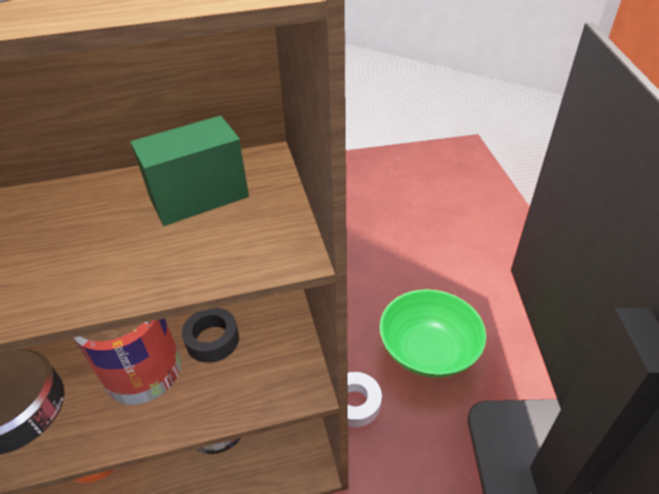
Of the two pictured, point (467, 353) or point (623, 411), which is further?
point (467, 353)

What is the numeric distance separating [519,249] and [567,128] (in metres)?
0.19

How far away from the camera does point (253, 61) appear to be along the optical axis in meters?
0.40

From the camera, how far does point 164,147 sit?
0.36m

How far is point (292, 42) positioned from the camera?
32.2cm

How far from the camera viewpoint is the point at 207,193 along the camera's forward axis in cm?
37.7

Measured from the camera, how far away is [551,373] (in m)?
0.58

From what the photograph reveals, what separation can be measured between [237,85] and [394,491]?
445 millimetres

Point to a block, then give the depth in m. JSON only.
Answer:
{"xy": [192, 169], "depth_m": 0.358}

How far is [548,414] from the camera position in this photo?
621 millimetres

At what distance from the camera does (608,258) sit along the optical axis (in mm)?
449

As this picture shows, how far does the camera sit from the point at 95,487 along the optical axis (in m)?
0.58

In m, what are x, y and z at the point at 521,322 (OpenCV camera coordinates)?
(0.265, 0.104, 0.731)

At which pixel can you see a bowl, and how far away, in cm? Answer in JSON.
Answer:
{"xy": [432, 332], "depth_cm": 71.7}

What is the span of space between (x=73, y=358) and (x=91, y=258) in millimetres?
192

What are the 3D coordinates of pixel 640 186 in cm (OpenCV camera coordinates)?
(23.4, -4.5, 39.8)

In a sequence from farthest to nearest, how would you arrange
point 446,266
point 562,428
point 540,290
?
point 446,266, point 540,290, point 562,428

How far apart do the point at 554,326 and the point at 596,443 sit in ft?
0.52

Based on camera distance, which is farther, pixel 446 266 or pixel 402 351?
pixel 446 266
